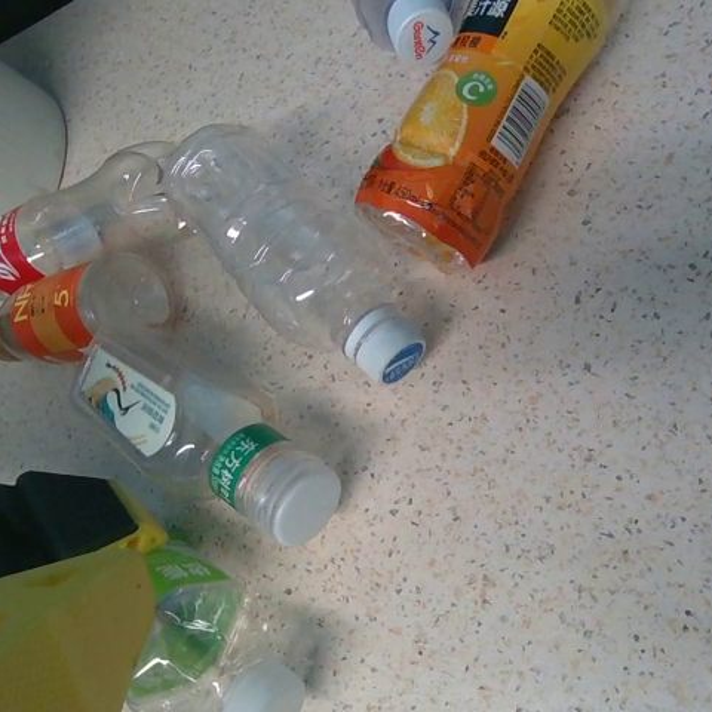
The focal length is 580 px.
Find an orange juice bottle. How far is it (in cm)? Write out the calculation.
Pixel: (436, 192)
Endpoints: (430, 79), (539, 140)
Size in the image = √((539 - 430)² + (140 - 79)²) = 125 px
Actual size ≈ 5.3 cm
Distance = focal length · actual size / size in the image = 580 · 5.3 / 125 = 24.6 cm
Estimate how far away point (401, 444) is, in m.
0.278
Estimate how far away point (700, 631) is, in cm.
20.5
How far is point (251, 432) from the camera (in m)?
0.266
